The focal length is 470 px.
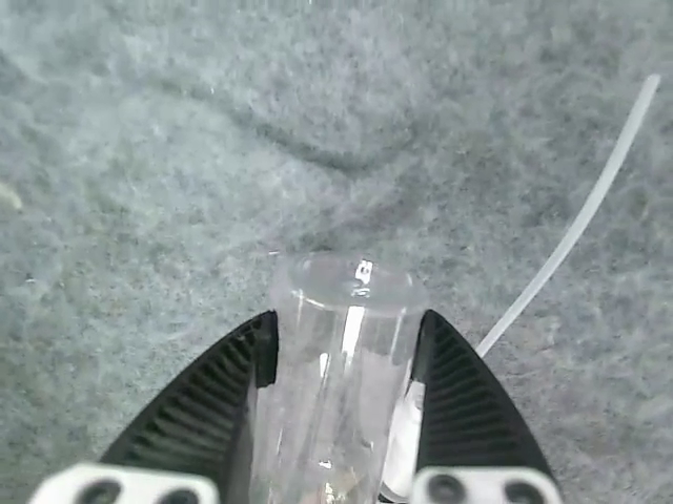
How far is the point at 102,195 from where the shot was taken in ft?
0.501

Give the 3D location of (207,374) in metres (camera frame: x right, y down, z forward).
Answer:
(-0.031, 0.027, 0.105)

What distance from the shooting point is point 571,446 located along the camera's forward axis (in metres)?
0.171

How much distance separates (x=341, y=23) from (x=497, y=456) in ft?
0.370

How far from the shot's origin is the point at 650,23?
4.95 inches

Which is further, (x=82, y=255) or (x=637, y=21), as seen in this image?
(x=82, y=255)

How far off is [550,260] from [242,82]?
0.108m

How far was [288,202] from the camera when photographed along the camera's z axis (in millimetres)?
151

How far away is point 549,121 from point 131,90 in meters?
0.123

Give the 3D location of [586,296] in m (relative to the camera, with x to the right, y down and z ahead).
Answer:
(0.076, 0.014, 0.151)

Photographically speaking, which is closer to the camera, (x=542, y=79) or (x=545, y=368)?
(x=542, y=79)

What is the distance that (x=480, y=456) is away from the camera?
85 mm

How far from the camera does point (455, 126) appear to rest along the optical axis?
13.6 cm

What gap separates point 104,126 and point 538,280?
0.143 metres

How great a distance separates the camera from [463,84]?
0.133 meters

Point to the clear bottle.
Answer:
(337, 403)

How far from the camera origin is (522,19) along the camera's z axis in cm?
12.6

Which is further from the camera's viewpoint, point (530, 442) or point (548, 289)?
point (548, 289)
